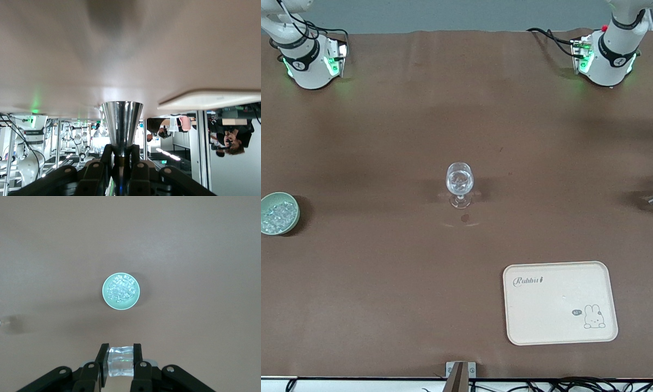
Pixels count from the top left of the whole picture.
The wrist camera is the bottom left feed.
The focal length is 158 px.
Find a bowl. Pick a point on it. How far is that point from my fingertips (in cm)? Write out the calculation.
Where the fingertips would meet: at (120, 352), depth ~ 16.4 cm
Bowl: at (107, 300), depth ~ 58.1 cm
Forward = object depth - fingertip depth = 58.1 - 16.4 = 41.7 cm
Right of the fingertips ~ -7.9 cm
Down from the fingertips ~ -3.7 cm
Total distance = sqrt(forward**2 + right**2 + down**2) = sqrt(41.7**2 + (-7.9)**2 + (-3.7)**2) = 42.6 cm
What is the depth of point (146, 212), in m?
0.567
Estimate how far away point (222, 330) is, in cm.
63.2
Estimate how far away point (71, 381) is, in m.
0.109
